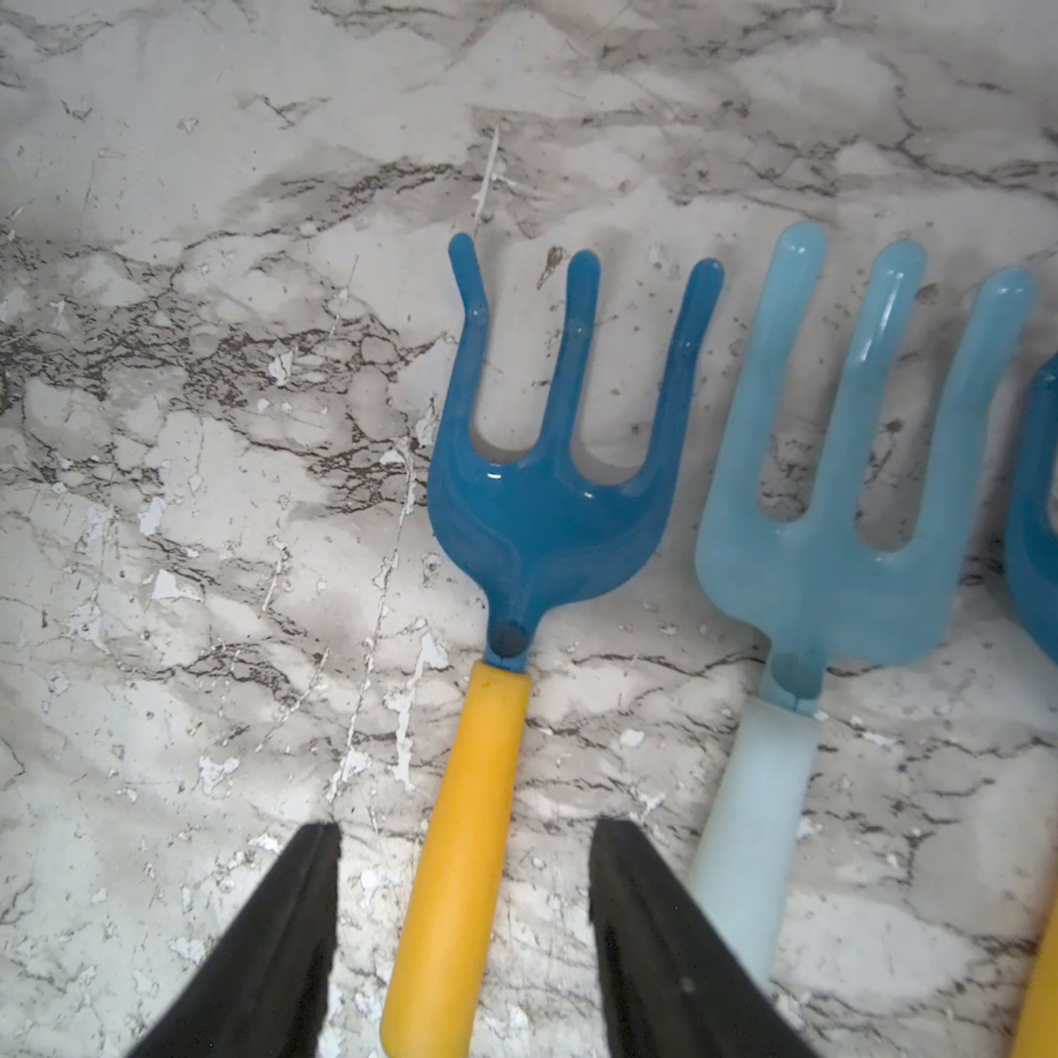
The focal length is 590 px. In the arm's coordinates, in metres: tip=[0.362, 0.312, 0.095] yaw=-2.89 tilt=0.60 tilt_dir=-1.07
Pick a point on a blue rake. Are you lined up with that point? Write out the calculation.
Blue rake: pixel (532, 511)
Spot straight below the gripper: (492, 756)
Gap right in the picture: about 0.011 m
Gap up in the picture: about 0.063 m
Picture right, in the arm's axes = (cos(yaw), sin(yaw)) = (cos(-2.89), sin(-2.89)) = (-0.969, -0.249)
Picture up, in the arm's axes = (-sin(yaw), cos(yaw)) = (0.249, -0.969)
Move = gap right * picture right + gap up * picture up = 0.011 * (-0.969, -0.249) + 0.063 * (0.249, -0.969) = (0.005, -0.064) m
New position = tip + move = (0.362, 0.312) + (0.005, -0.064) = (0.367, 0.248) m
Length of the move = sqrt(0.005^2 + (-0.064)^2) = 0.064 m
Lined up (within 0.02 m)? 0.064 >= 0.02, so no
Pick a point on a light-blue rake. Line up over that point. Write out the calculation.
Light-blue rake: pixel (829, 550)
Spot straight below the gripper: (492, 756)
Gap right in the picture: about 0.089 m
Gap up in the picture: about 0.053 m
Picture right, in the arm's axes = (cos(yaw), sin(yaw)) = (cos(-2.89), sin(-2.89)) = (-0.969, -0.249)
Picture up, in the arm's axes = (-sin(yaw), cos(yaw)) = (0.249, -0.969)
Move = gap right * picture right + gap up * picture up = 0.089 * (-0.969, -0.249) + 0.053 * (0.249, -0.969) = (-0.073, -0.074) m
New position = tip + move = (0.362, 0.312) + (-0.073, -0.074) = (0.289, 0.238) m
Length of the move = sqrt((-0.073)^2 + (-0.074)^2) = 0.104 m
Lined up before the move (within 0.02 m)? 0.104 >= 0.02, so no
